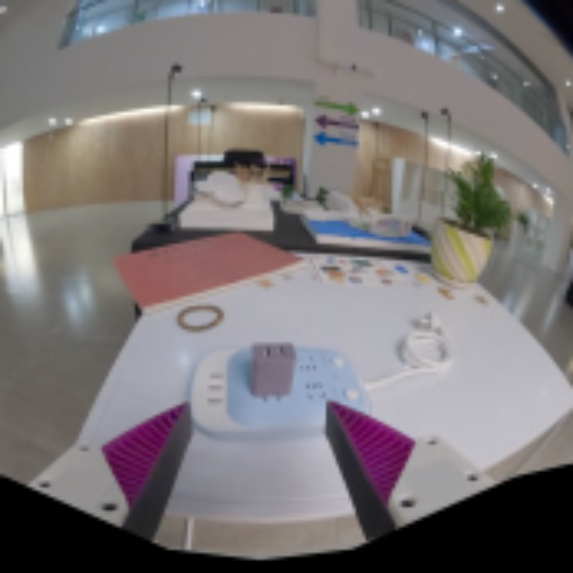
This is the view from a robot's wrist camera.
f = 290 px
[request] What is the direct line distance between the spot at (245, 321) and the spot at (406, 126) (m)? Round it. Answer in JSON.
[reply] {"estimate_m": 5.7}
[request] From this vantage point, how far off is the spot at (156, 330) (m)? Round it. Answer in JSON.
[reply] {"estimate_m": 0.4}
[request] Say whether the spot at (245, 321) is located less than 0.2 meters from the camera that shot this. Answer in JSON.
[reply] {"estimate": false}
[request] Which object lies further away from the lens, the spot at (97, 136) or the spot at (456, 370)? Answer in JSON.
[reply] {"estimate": "spot at (97, 136)"}
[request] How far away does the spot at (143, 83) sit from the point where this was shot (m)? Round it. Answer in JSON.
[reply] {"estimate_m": 2.8}
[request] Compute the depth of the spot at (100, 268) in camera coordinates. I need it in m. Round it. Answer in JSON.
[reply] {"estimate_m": 2.3}
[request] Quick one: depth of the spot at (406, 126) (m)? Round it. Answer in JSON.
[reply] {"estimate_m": 4.5}
